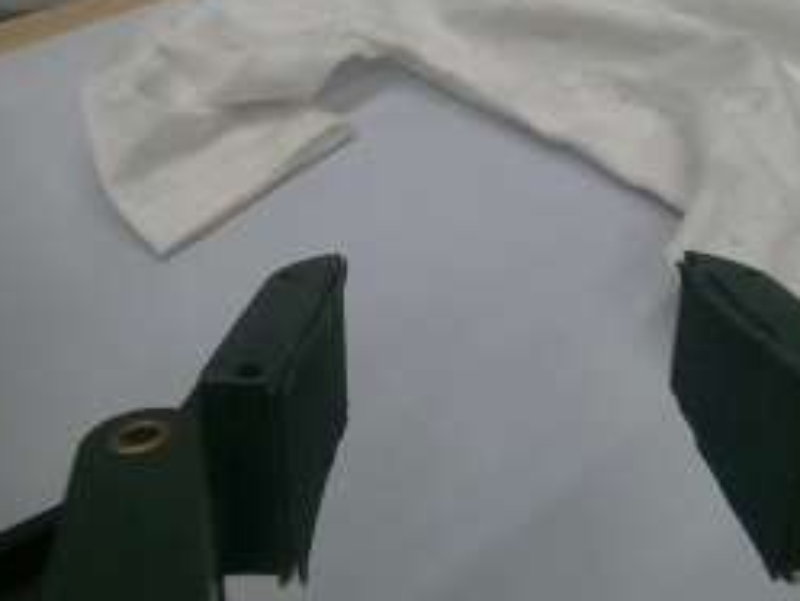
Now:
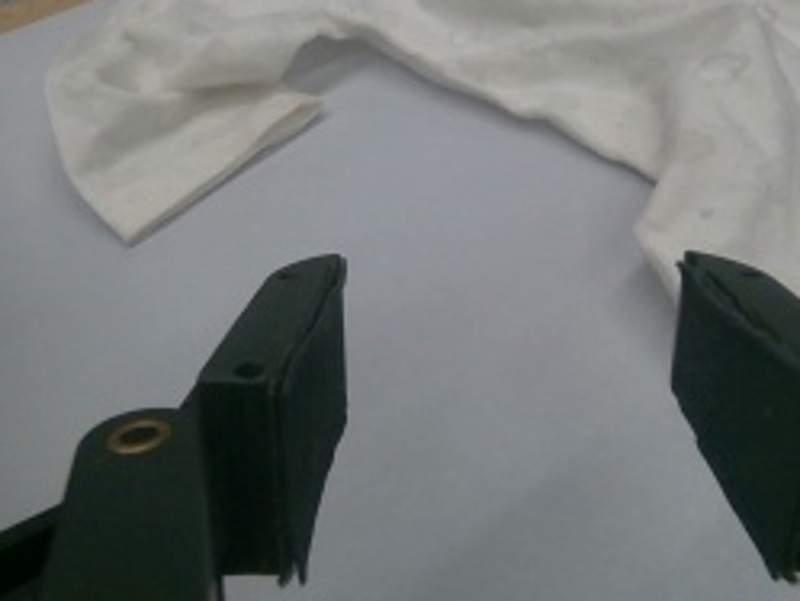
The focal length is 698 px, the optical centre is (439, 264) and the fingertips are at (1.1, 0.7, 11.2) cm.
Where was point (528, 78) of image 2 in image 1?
[556, 102]
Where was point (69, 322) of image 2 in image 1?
[102, 334]
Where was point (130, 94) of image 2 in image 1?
[165, 107]
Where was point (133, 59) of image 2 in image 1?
[167, 73]
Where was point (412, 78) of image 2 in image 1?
[443, 97]
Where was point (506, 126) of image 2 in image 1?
[533, 150]
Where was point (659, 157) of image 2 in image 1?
[684, 187]
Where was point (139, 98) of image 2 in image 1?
[174, 111]
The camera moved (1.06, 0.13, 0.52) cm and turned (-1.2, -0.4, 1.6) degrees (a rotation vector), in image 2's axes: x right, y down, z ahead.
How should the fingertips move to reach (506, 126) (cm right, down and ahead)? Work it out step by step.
In image 1: (533, 150)
Lens distortion: small
With the camera's turn undone = (533, 150) rotated by (1.2, 0.4, -1.6) degrees = (535, 132)
Disparity in x = 535 - 506 = 29 px
Pixels from centre = 535 - 439 = 96 px
Depth = (focal length * move right - pixels from centre * move ahead) / disparity = (698 * 1.06 - 96 * 0.52) / 29 = (739.88 - 49.92) / 29 = 689.96 / 29 = 23.8 cm
Right of the camera = (x - centre x) * depth / focal length = (506 - 439) * 23.8 / 698 = 2.3 cm
Down from the camera = (y - centre y) * depth / focal length = (126 - 264) * 23.8 / 698 = -4.7 cm
From the fingertips = (right, down, depth) - fingertips = (2.3, -4.7, 23.8) - (1.1, 0.7, 11.2) = (1.2, -5.4, 12.6) cm
Between the fingers? no
